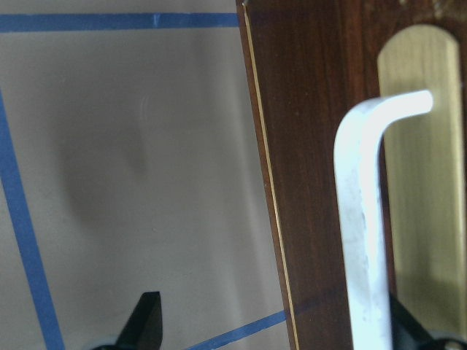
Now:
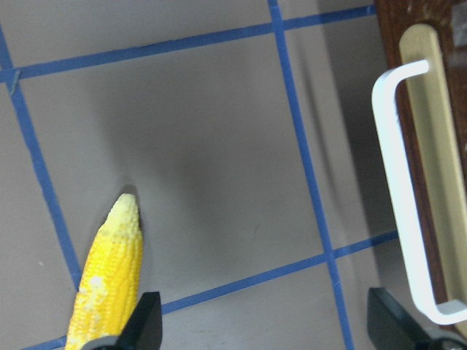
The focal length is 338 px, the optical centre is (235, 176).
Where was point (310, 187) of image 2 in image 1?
[37, 295]
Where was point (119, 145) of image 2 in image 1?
out of view
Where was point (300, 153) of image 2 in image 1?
[19, 242]
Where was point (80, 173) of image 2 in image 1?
out of view
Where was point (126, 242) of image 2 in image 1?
out of view
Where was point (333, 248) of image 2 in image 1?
out of view
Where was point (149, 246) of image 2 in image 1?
out of view
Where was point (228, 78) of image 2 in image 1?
out of view
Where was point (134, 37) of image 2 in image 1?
out of view
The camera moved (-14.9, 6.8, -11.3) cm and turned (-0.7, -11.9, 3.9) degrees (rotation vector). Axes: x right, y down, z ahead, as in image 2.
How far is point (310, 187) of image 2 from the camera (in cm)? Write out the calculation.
Match in image 1: (37, 295)
Lens distortion: small
With the camera's turn undone = (37, 295) rotated by (0.7, 11.9, -3.9) degrees = (130, 290)
Parallax in x = 130 - 310 = -180 px
Pixels from centre = 130 - 235 = -105 px
Depth = (focal length * move right - pixels from centre * move ahead) / parallax = (338 * (-14.9) - (-105) * (-11.3)) / (-180) = (-5036.2 - 1186.5) / (-180) = -6222.7 / (-180) = 34.6 cm
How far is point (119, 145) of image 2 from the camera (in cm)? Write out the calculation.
Match in image 1: out of view, so can't triangulate
Depth ~ 30.4 cm
